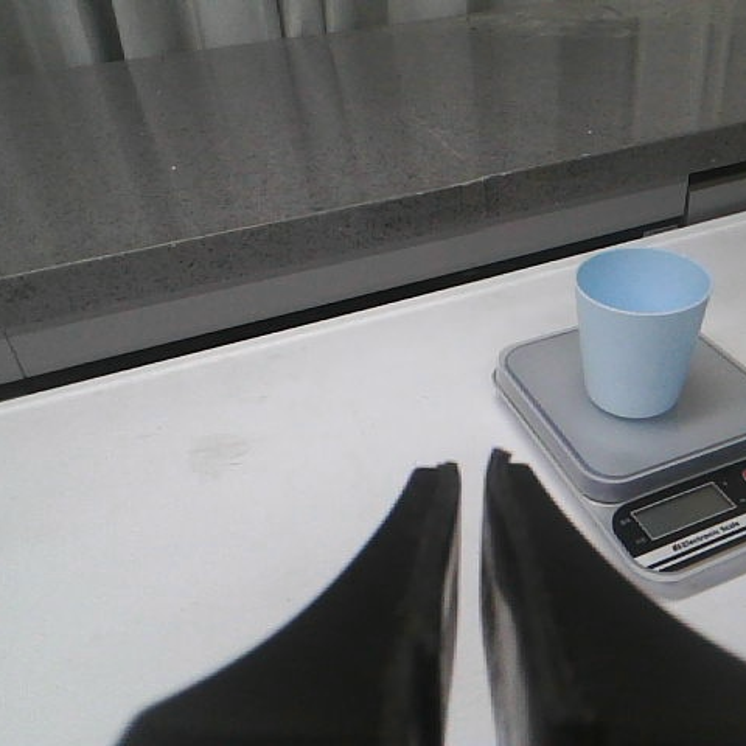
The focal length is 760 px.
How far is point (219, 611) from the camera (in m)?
0.403
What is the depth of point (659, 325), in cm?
40.1
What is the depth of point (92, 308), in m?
0.557
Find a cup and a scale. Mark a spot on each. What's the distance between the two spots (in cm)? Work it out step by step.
Cup: pixel (641, 296), depth ≈ 46.0 cm
Scale: pixel (700, 485), depth ≈ 42.9 cm
Offset across the image ≈ 11.1 cm
Depth offset = 46.0 - 42.9 = 3.1 cm
Total distance = √(offset across the image² + depth offset²) = √(11.1² + 3.1²) = 11.5 cm
